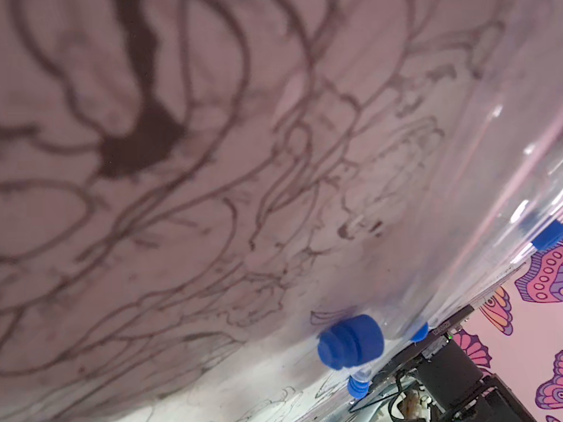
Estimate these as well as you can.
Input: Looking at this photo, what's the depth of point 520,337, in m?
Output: 0.72 m.
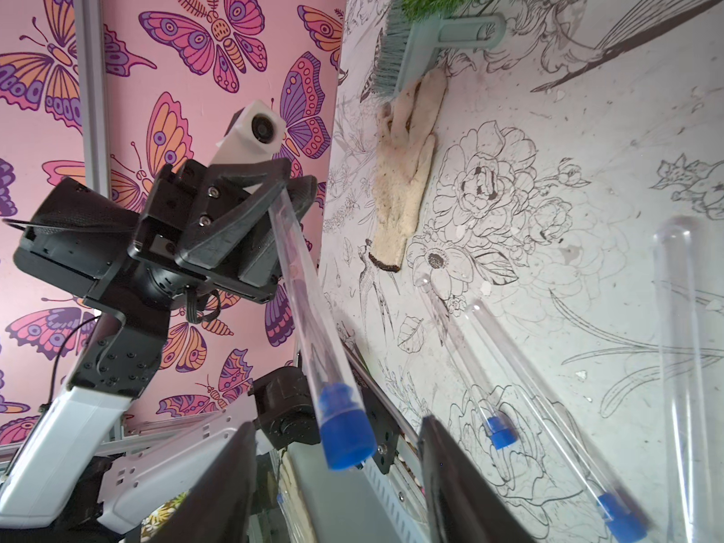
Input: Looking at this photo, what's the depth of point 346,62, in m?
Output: 0.51 m.
